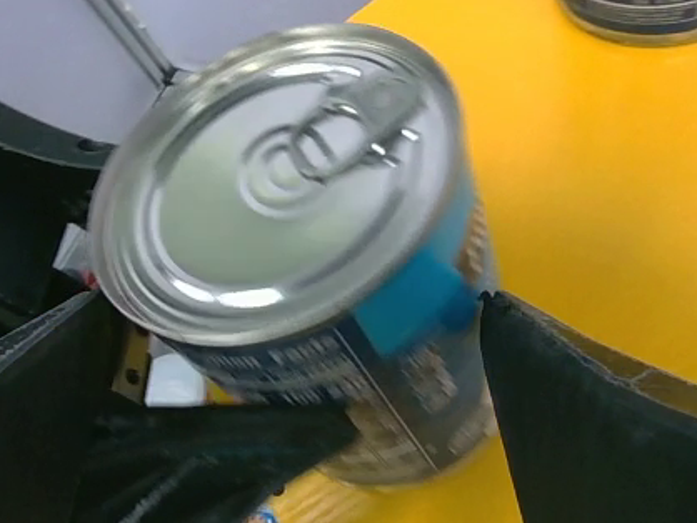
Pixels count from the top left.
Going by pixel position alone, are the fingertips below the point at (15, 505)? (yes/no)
no
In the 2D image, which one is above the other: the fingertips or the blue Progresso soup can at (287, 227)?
the blue Progresso soup can at (287, 227)
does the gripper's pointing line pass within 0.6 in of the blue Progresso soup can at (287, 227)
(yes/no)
no
